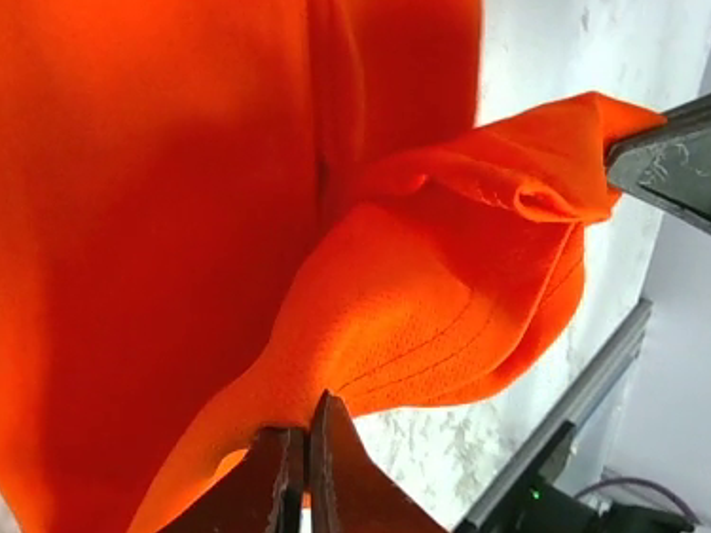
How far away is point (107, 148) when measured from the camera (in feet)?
0.587

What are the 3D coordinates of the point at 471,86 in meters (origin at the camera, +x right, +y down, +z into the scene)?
(0.039, -0.061, 0.258)

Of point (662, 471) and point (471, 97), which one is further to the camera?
point (662, 471)

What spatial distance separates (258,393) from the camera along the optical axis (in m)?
0.134

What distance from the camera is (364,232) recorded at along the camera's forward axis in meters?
0.185

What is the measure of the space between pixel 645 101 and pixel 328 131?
388mm

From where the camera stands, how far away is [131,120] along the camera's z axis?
182 millimetres

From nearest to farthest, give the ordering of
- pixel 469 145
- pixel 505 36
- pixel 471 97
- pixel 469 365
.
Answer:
pixel 469 365 → pixel 469 145 → pixel 471 97 → pixel 505 36

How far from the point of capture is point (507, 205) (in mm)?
189

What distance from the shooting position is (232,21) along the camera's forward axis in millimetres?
197

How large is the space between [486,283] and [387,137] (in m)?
0.072

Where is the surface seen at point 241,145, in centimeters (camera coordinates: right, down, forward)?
(-3.2, -3.4, 21.2)

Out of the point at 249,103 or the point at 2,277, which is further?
the point at 249,103

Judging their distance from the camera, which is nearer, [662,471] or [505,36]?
[505,36]

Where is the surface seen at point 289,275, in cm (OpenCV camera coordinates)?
(-2.1, 0.3, 23.5)

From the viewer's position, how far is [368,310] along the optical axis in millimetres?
157

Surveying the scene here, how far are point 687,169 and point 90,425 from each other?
20.0 cm

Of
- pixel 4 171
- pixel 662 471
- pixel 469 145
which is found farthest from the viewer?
pixel 662 471

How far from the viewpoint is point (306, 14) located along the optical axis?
0.703 ft

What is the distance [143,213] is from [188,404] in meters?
0.062

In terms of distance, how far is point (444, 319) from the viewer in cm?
18.0

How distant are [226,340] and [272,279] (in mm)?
24

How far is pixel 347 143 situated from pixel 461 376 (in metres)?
0.087
